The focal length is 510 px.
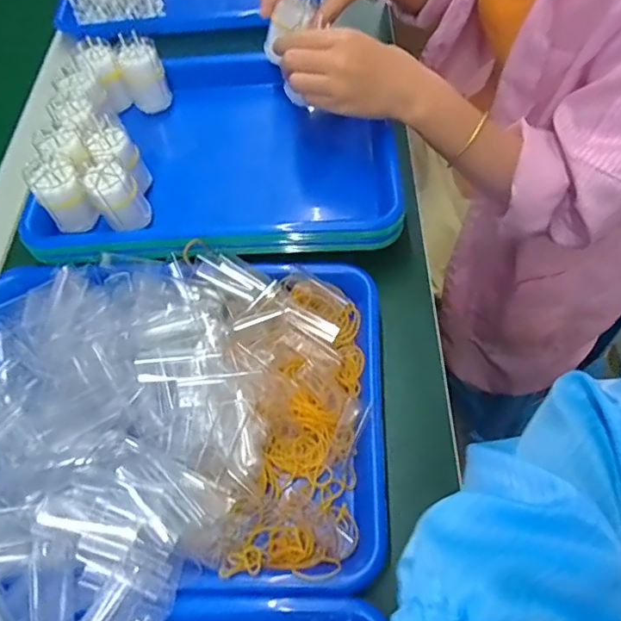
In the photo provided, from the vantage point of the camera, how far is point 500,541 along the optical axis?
0.216 m

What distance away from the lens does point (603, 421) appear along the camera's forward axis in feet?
0.822

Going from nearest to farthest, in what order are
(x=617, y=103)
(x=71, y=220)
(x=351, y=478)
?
1. (x=351, y=478)
2. (x=617, y=103)
3. (x=71, y=220)

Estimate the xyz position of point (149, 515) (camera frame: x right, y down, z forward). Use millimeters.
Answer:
(-96, 122, 304)

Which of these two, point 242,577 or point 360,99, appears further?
point 360,99

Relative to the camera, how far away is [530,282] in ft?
2.145

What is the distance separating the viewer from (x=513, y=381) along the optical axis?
819 millimetres

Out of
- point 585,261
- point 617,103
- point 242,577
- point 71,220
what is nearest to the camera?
point 242,577

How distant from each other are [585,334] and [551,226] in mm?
318

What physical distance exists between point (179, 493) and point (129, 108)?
16.55 inches

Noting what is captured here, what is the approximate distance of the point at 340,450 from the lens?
14.43 inches

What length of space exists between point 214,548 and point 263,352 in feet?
0.455

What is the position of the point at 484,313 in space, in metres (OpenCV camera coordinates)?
(0.254, 0.005, 0.737)

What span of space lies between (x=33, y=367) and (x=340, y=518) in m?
0.238

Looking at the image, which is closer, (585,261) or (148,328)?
(148,328)

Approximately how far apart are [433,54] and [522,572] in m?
0.632

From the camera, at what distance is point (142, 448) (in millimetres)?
326

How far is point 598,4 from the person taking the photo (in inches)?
16.05

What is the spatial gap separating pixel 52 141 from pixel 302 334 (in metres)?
0.275

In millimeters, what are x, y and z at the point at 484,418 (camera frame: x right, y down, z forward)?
(357, 221, 1031)

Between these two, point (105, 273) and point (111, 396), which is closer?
point (111, 396)

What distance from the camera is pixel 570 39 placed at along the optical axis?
1.438 ft

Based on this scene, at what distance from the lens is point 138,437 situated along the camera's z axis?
32.8 centimetres
